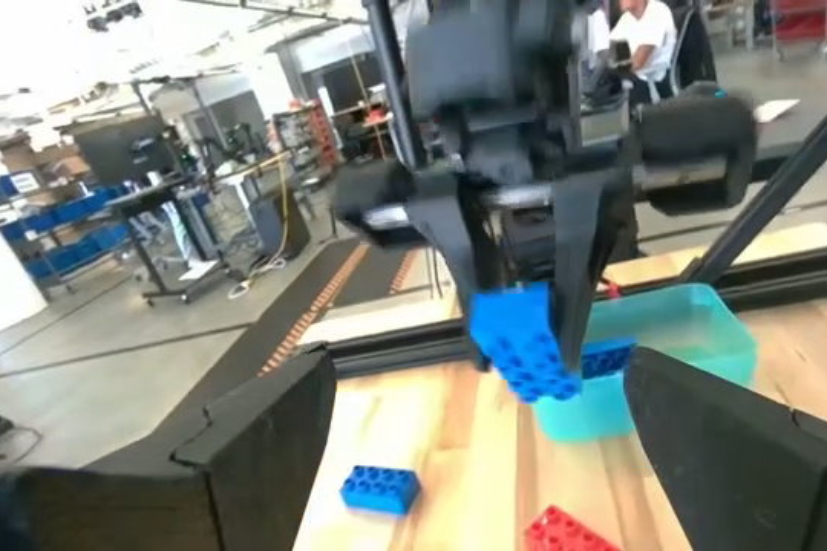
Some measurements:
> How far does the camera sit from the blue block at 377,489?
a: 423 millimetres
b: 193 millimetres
a: 423 millimetres
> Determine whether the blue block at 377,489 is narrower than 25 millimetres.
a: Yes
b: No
b: No
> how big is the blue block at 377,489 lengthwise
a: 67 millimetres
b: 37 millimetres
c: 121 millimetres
a: 67 millimetres
